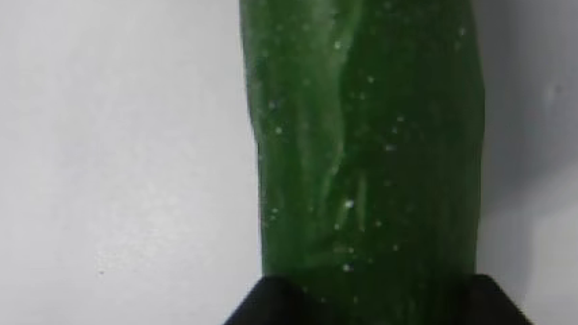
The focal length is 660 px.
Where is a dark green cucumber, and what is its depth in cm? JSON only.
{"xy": [365, 86], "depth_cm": 10.9}
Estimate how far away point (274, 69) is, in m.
0.116
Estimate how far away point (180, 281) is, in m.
0.177
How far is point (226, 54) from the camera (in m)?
0.164
